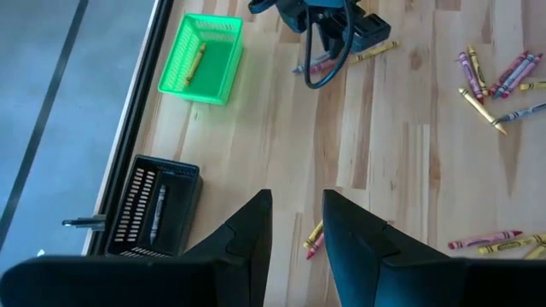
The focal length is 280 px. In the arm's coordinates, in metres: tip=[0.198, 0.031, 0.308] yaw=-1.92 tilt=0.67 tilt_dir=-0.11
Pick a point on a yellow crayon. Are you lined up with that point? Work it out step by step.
Yellow crayon: pixel (469, 97)
Where the gripper would land if lowered vertically: (322, 231)
Gap right in the image ≈ 0.233 m
Gap up in the image ≈ 0.197 m
Image right, in the arm's axes = (cos(yaw), sin(yaw)) = (cos(-1.92), sin(-1.92)) = (-0.342, -0.940)
Image up, in the arm's axes = (-sin(yaw), cos(yaw)) = (0.940, -0.342)
Move = gap right × image right + gap up × image up = 0.233 × (-0.342, -0.940) + 0.197 × (0.940, -0.342) = (0.105, -0.286) m
New position = tip + move = (0.198, 0.031) + (0.105, -0.286) = (0.303, -0.255) m
Length of the move = √(0.105² + (-0.286)²) = 0.305 m
Lined up (within 0.02 m)? 0.305 ≥ 0.02, so no
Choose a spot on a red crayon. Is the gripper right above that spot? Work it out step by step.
Red crayon: pixel (488, 239)
Where the gripper would land if lowered vertically: (322, 231)
Gap right in the image ≈ 0.224 m
Gap up in the image ≈ -0.012 m
Image right, in the arm's axes = (cos(yaw), sin(yaw)) = (cos(-1.92), sin(-1.92)) = (-0.342, -0.940)
Image up, in the arm's axes = (-sin(yaw), cos(yaw)) = (0.940, -0.342)
Move = gap right × image right + gap up × image up = 0.224 × (-0.342, -0.940) + (-0.012) × (0.940, -0.342) = (-0.088, -0.206) m
New position = tip + move = (0.198, 0.031) + (-0.088, -0.206) = (0.110, -0.175) m
Length of the move = √((-0.088)² + (-0.206)²) = 0.224 m
Lined up (within 0.02 m)? 0.224 ≥ 0.02, so no
